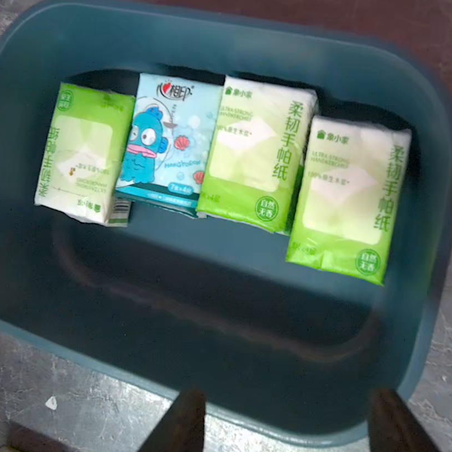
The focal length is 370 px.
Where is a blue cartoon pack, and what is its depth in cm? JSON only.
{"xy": [175, 106], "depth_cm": 21.3}
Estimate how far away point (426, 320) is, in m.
0.152
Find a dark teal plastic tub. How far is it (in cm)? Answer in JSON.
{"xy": [175, 302], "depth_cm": 23.4}
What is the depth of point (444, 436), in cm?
20.3
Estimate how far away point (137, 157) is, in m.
0.214
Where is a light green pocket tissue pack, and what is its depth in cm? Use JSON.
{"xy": [356, 153], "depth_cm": 19.1}
